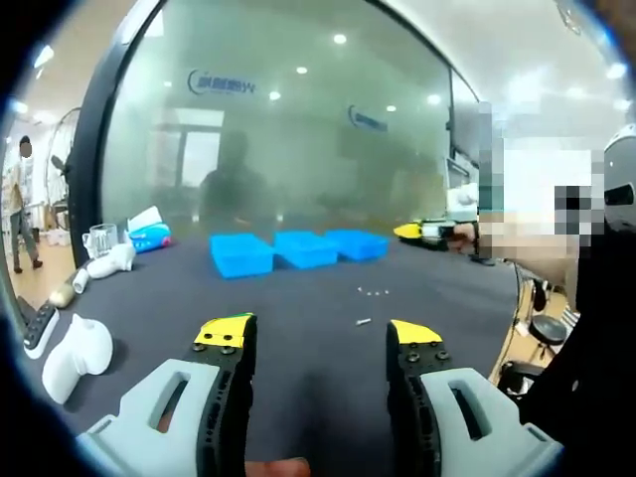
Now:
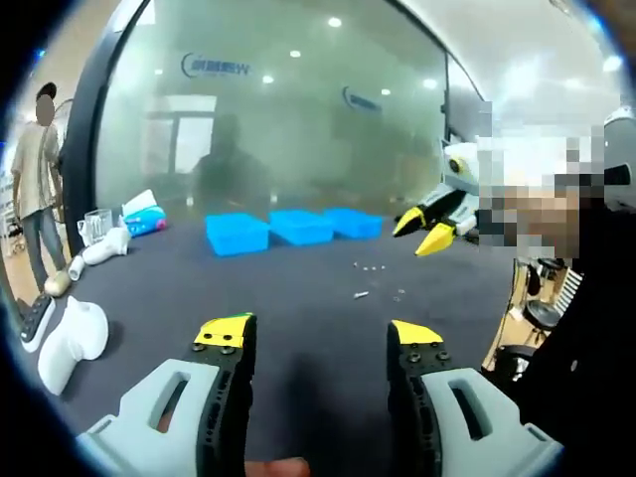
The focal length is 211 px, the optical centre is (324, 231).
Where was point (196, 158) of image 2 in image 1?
[203, 173]
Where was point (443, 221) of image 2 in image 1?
moved
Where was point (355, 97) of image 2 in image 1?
[360, 116]
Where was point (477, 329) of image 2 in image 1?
[478, 353]
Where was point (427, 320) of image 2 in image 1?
hidden
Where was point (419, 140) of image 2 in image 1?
[424, 158]
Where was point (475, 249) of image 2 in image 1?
[479, 269]
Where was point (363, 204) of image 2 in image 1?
[368, 223]
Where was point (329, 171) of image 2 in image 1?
[334, 190]
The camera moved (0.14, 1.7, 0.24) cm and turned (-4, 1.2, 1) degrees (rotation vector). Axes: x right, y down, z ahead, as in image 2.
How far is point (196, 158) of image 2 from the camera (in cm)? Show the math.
Same point in image 1: (203, 173)
Lens distortion: too large to triangulate
Estimated depth ~ 53.5 cm
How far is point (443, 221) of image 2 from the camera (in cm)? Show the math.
Same point in image 1: it moved, so can't triangulate
Estimated depth ~ 25.0 cm
